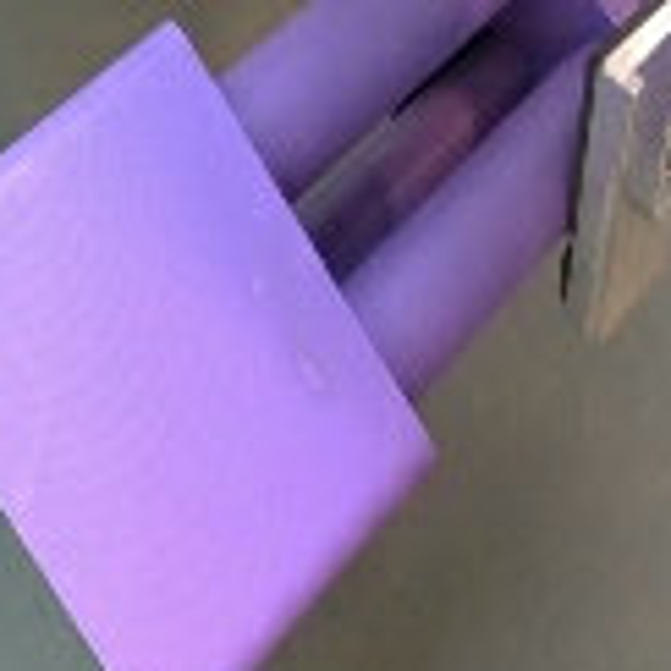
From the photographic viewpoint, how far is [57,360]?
10.3cm

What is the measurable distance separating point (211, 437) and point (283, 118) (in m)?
0.035

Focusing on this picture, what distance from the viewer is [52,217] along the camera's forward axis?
10.5cm

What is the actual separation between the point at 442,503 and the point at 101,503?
113 millimetres

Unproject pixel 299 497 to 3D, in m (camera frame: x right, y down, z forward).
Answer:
(-0.004, 0.015, 0.107)

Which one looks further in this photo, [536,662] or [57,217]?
[536,662]

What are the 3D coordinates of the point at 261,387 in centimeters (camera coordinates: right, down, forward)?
(-0.9, 0.5, 10.8)

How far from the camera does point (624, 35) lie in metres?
0.111

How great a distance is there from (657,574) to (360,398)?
0.365 ft

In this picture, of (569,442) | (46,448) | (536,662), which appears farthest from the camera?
(569,442)

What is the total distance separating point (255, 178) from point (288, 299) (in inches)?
0.48

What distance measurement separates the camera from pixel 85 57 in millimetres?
240

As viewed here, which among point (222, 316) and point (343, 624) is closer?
point (222, 316)

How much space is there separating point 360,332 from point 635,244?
0.149 feet

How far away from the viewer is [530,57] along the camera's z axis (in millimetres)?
148

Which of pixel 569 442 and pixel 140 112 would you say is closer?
pixel 140 112

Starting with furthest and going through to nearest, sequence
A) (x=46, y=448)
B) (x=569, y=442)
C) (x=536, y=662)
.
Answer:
(x=569, y=442), (x=536, y=662), (x=46, y=448)

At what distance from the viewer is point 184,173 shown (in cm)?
10.9

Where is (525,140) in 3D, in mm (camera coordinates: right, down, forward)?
(29, -22, 129)

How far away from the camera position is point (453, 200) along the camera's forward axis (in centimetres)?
12.6

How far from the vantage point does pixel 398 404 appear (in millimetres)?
113

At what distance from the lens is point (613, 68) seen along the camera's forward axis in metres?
0.109

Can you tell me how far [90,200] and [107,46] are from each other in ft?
0.482
